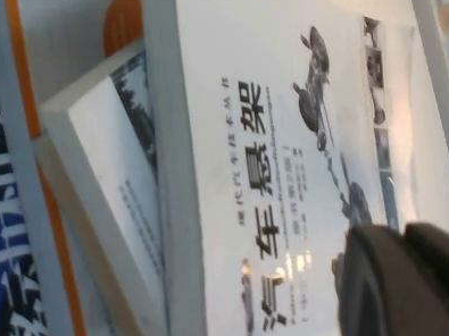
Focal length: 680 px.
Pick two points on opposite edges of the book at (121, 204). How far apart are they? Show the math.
True size ≈ 3.9 cm
Edge pixels: (62, 209), (157, 202)
Size in the image = √((157 - 62)² + (209 - 202)²) = 95 px
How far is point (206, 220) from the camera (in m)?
0.263
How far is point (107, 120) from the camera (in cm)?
25.8
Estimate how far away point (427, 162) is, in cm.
94.7
